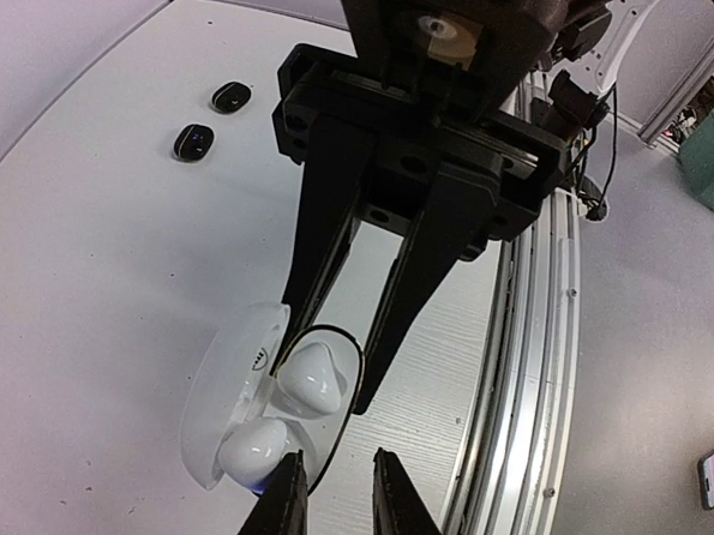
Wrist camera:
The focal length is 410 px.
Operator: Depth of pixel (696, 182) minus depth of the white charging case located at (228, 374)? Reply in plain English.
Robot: Along the depth axis, pixel (696, 182) lies beyond the white charging case located at (228, 374) by 0.548 metres.
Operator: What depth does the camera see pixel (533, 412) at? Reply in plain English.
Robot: The camera is separated from pixel (533, 412) by 0.397 metres.
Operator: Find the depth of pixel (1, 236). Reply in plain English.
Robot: Looking through the camera, pixel (1, 236) is about 0.380 metres away.
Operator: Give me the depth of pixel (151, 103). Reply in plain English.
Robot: The range from the camera to pixel (151, 103) is 0.514 metres.
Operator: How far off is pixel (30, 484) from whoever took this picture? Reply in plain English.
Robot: Pixel (30, 484) sits 0.274 metres from the camera.
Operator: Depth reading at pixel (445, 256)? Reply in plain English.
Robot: Looking through the camera, pixel (445, 256) is about 0.114 metres away.
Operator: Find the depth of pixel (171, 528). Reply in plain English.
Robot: Relative to the camera, pixel (171, 528) sits at a depth of 0.293 metres.
